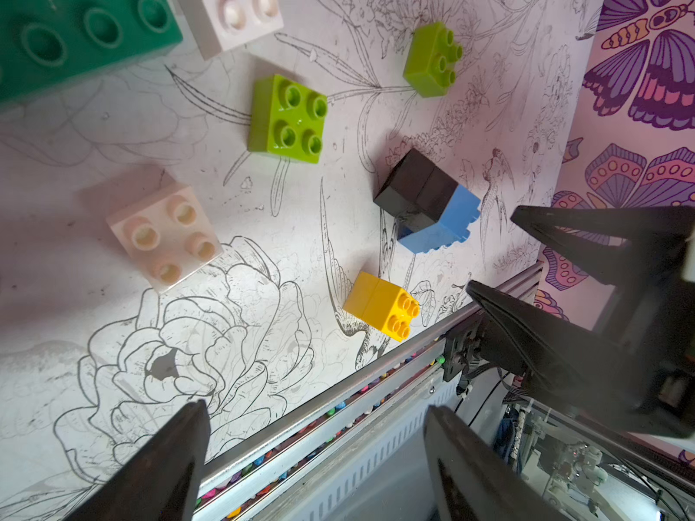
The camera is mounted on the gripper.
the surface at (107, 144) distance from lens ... 10 cm
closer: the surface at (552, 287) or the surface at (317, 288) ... the surface at (317, 288)
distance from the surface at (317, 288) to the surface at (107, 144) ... 14 cm
